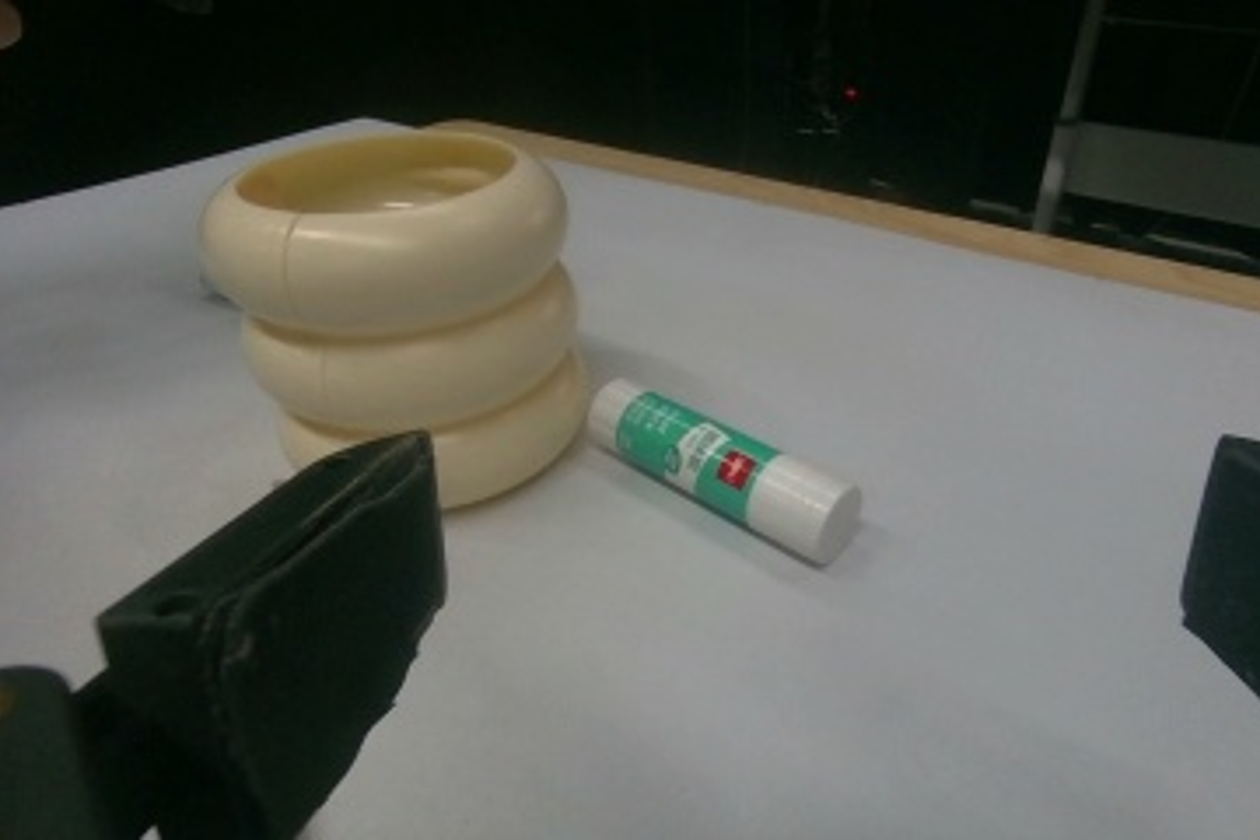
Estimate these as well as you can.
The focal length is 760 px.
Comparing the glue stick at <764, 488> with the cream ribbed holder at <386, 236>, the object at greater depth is the glue stick.
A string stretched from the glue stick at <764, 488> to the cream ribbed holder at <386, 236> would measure 12.3 centimeters.
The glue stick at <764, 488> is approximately 2.7 centimeters in width.
